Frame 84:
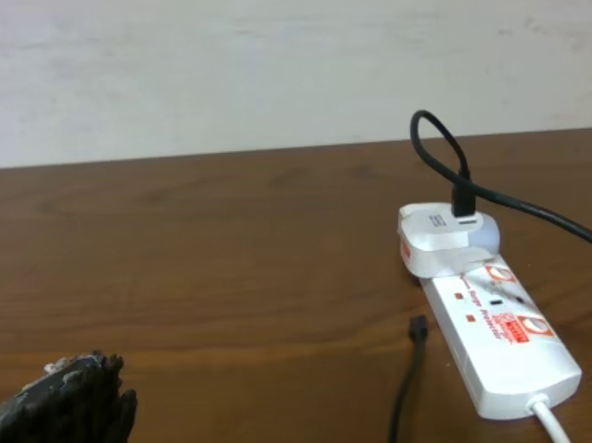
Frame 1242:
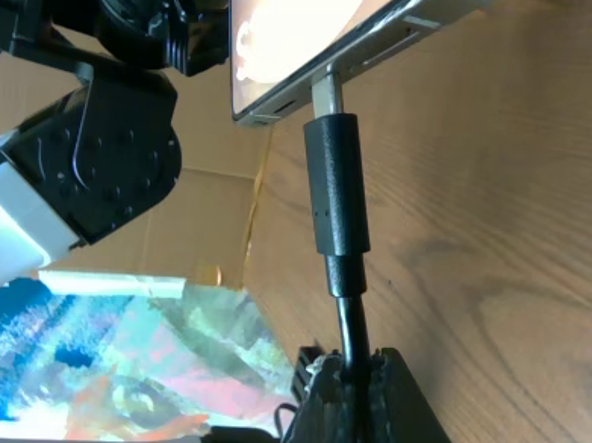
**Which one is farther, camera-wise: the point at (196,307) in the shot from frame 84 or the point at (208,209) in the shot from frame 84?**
The point at (208,209) in the shot from frame 84

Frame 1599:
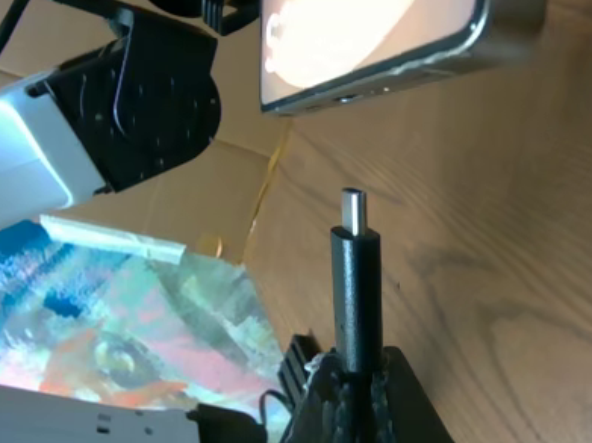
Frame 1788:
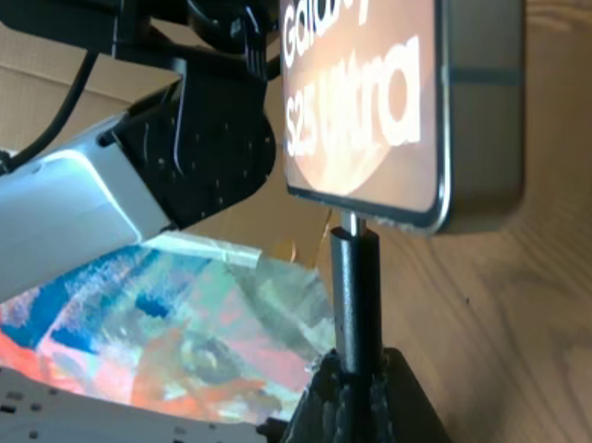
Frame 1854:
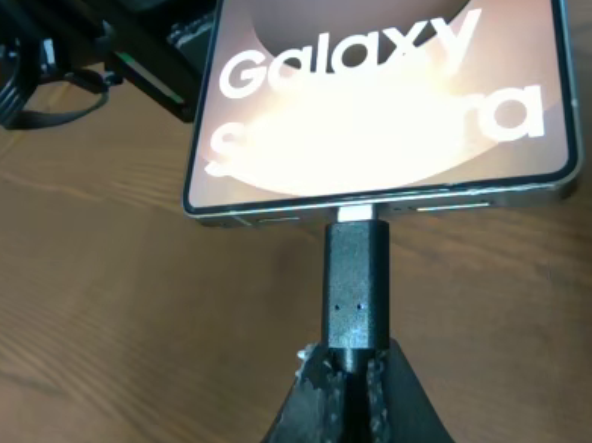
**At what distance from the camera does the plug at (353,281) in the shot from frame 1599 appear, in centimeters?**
About 8.5 centimetres

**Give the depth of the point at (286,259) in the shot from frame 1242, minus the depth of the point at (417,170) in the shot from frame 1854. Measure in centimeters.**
65.0 centimetres

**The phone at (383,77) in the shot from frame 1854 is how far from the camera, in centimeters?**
About 9.3 centimetres

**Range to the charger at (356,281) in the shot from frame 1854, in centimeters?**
About 8.6 centimetres

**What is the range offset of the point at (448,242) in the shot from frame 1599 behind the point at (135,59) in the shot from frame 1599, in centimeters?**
About 19.5 centimetres

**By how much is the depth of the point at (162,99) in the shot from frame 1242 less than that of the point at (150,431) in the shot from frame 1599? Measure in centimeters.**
12.8 centimetres

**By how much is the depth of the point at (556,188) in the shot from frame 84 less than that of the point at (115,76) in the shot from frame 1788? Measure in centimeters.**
29.1 centimetres

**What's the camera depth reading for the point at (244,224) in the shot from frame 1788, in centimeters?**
About 94.0 centimetres

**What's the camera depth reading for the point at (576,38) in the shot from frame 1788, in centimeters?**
About 36.8 centimetres

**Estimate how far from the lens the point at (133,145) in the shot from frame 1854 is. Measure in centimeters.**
About 62.0 centimetres

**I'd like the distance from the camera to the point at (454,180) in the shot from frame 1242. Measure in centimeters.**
About 39.0 centimetres

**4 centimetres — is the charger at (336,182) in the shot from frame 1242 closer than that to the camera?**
No

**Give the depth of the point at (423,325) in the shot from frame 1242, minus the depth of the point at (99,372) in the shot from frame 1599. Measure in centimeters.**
-60.8 centimetres

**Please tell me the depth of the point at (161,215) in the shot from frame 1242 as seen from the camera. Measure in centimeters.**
About 90.3 centimetres

